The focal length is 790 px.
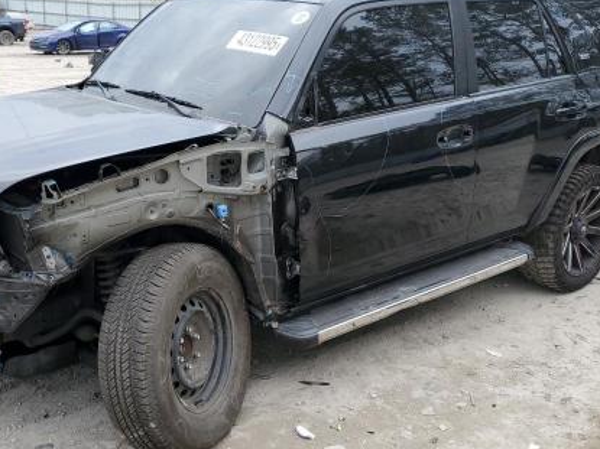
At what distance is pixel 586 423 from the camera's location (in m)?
3.86

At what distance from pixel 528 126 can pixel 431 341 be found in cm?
136

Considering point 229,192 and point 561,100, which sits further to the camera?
point 561,100

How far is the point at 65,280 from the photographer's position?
3.20 metres

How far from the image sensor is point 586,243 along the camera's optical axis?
5421 mm

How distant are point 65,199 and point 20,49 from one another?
28.7 m

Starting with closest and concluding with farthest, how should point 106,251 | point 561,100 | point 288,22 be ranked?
point 106,251
point 288,22
point 561,100

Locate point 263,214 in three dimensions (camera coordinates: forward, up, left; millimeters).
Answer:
(3523, 45, 162)

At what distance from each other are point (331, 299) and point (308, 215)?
54 centimetres

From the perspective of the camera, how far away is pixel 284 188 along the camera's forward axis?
3.55 metres

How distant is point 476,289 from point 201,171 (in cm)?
277

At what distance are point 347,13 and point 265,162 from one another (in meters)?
0.92

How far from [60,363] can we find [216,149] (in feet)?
4.04

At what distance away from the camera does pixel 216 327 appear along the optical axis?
11.6 feet

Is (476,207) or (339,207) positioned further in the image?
(476,207)

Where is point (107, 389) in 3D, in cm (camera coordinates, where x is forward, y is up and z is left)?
(308, -65, 75)

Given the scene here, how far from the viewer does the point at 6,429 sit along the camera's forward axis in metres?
3.61

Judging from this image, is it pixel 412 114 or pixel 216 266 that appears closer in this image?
pixel 216 266

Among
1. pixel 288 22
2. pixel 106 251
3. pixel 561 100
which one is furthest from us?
pixel 561 100

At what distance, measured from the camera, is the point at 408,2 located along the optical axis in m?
4.12

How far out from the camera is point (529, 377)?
428 cm

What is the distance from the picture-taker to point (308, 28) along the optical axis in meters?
3.74

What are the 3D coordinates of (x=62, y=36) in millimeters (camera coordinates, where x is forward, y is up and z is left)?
(26625, 6410, 8084)
